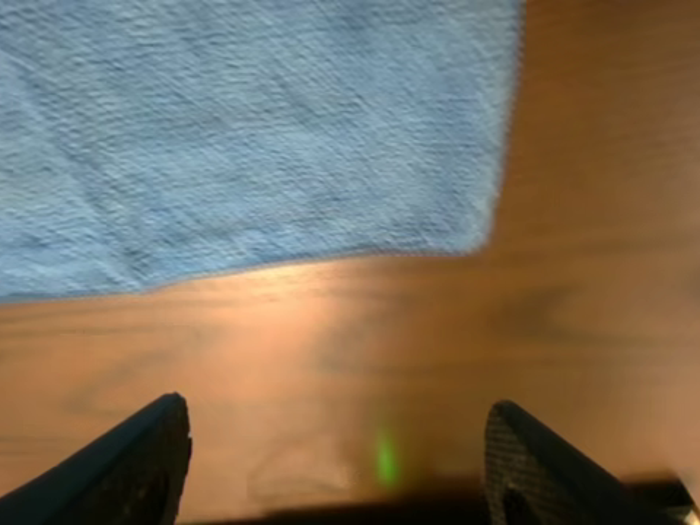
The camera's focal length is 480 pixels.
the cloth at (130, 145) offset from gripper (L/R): Left by 0.07 m
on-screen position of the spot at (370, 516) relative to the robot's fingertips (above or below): Below
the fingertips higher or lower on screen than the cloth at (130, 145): Lower
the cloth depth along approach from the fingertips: 0.09 m
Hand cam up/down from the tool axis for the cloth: Up
